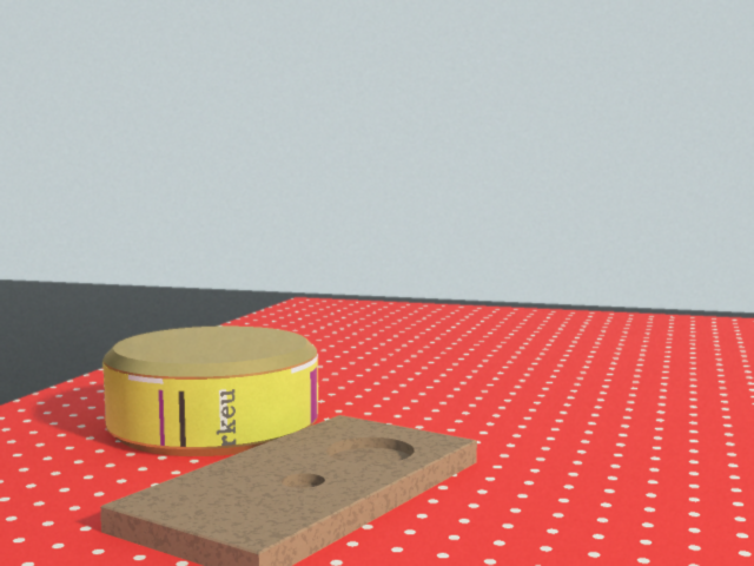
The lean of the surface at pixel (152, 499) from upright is 90°.
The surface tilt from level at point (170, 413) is 90°.
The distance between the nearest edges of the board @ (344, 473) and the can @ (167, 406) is 0.7 centimetres.
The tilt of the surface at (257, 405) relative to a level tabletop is 90°.
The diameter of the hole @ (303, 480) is 1.4 centimetres.
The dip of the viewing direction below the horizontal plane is 8°.
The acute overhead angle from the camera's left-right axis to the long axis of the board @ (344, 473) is 56°.
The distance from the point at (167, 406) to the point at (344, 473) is 7.8 centimetres.
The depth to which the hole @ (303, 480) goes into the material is 0.4 centimetres.
